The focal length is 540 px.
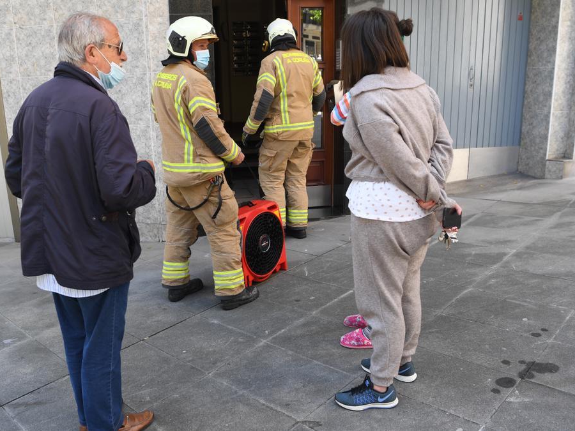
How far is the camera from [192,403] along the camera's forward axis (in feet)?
9.32

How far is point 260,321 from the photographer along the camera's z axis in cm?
378

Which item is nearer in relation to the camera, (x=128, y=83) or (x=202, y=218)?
(x=202, y=218)

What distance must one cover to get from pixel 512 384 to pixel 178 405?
5.81 feet

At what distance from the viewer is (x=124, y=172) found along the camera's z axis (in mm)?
2162

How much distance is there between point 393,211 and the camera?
8.23ft

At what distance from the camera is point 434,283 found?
4.29 meters

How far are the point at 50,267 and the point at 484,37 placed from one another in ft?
23.9

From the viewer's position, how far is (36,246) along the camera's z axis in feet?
7.32

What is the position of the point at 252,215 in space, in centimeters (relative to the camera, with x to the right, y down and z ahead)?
(-28, 0, 427)

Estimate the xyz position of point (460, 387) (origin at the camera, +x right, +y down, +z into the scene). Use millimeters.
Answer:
(914, 911, 2869)

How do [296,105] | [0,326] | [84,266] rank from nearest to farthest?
1. [84,266]
2. [0,326]
3. [296,105]

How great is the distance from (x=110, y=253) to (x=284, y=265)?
8.66 ft

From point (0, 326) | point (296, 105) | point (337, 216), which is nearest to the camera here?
point (0, 326)

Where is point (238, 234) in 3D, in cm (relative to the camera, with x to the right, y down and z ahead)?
(-37, 14, 401)

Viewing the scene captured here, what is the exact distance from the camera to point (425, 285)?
4.26 m

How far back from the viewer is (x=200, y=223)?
408 centimetres

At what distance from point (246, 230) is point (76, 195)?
2.12 m

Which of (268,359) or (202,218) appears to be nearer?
(268,359)

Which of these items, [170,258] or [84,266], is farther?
[170,258]

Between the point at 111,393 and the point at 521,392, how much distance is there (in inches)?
80.6

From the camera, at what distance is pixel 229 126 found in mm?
11102

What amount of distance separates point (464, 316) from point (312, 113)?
2.70 metres
